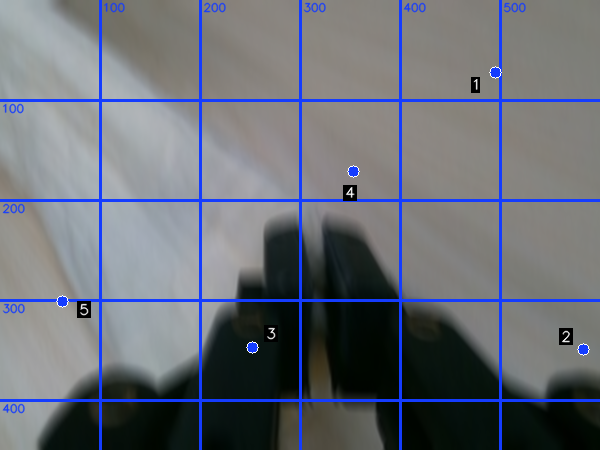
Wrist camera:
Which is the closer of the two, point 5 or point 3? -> Point 3.
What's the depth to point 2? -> It's roughly 5.6in from the lens.
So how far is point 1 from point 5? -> It's about 8.8in.
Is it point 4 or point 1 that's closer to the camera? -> Going with point 4.
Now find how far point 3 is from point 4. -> I get 5.1in.
